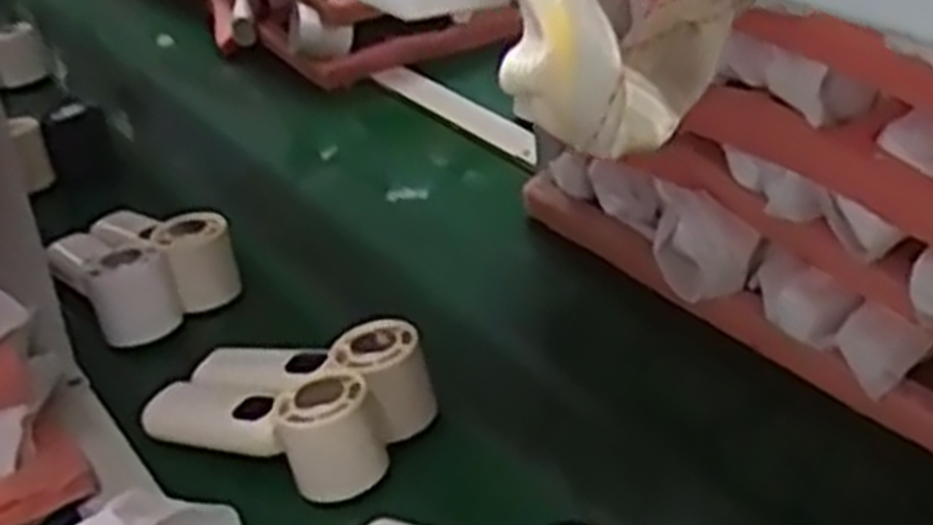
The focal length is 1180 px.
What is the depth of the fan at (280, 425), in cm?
69.8
